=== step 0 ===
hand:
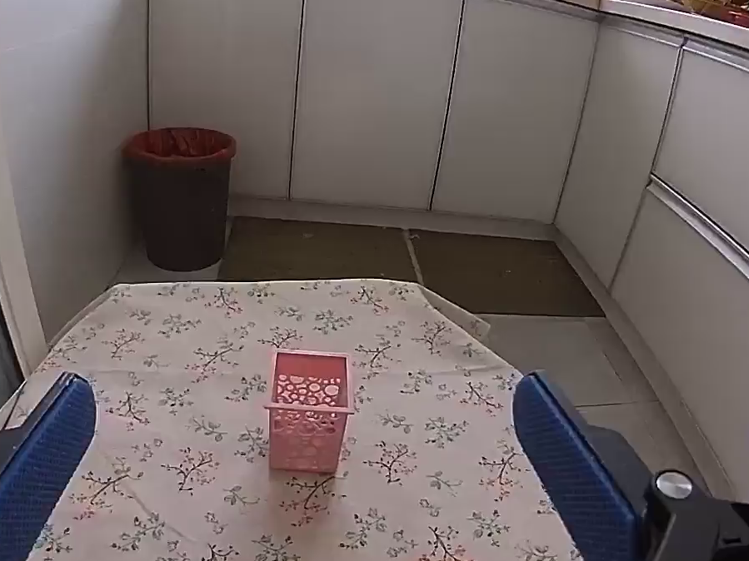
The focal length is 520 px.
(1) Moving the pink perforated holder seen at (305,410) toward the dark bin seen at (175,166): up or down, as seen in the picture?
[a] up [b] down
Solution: a
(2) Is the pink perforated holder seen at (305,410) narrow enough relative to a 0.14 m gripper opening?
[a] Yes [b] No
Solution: a
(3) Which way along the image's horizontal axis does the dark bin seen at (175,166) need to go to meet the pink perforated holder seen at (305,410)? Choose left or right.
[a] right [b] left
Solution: a
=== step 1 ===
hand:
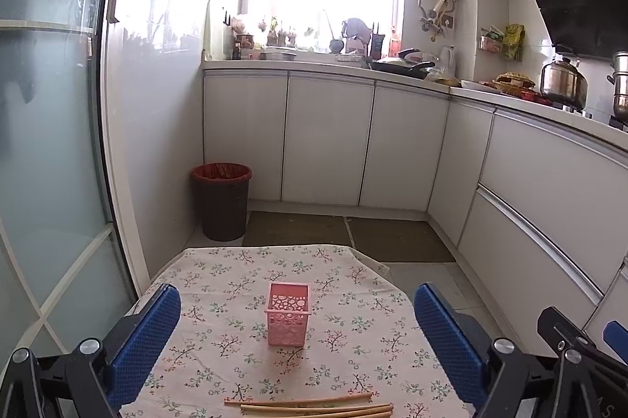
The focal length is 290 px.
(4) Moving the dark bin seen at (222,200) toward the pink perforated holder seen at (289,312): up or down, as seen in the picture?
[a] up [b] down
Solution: b
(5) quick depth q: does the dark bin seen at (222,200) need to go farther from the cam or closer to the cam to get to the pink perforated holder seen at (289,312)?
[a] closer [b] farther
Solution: a
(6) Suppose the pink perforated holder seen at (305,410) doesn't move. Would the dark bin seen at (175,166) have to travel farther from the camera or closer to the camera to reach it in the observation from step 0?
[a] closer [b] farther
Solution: a
